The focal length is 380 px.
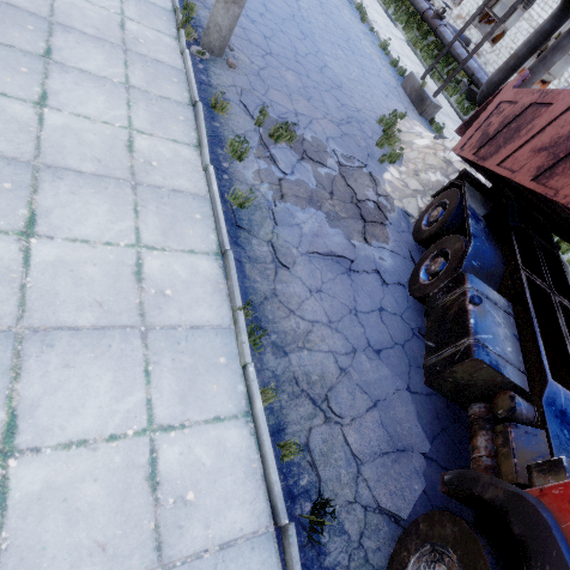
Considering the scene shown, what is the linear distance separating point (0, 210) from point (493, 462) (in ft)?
18.0

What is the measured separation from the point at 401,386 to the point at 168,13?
8185 millimetres

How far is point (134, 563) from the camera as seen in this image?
2.99 meters

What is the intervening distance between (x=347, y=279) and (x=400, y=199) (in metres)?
3.34

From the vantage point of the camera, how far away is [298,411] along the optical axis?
4.34 m

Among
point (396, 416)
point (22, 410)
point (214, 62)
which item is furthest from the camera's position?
point (214, 62)

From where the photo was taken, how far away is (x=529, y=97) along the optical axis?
6.09m

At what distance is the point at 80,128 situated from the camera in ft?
16.1

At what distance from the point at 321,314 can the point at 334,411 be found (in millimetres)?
1340

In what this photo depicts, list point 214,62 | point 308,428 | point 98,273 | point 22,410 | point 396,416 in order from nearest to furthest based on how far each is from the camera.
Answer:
point 22,410, point 98,273, point 308,428, point 396,416, point 214,62

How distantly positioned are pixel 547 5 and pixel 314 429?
2514 centimetres

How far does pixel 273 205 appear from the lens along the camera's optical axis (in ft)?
19.8

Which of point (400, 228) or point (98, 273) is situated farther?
point (400, 228)

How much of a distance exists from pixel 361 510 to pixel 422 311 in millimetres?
3484

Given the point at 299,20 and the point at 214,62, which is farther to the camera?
the point at 299,20

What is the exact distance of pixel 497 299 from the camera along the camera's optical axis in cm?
490

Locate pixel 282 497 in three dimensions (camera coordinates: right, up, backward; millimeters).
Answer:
(-12, -1943, -3626)

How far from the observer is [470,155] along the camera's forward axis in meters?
6.91

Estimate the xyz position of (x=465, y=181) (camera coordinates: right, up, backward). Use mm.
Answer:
(3353, 1925, -6820)

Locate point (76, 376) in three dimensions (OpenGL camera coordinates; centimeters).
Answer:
(-178, -78, -345)

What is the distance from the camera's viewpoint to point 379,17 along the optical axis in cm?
1766

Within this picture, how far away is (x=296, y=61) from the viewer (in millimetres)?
9573

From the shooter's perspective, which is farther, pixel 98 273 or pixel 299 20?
pixel 299 20
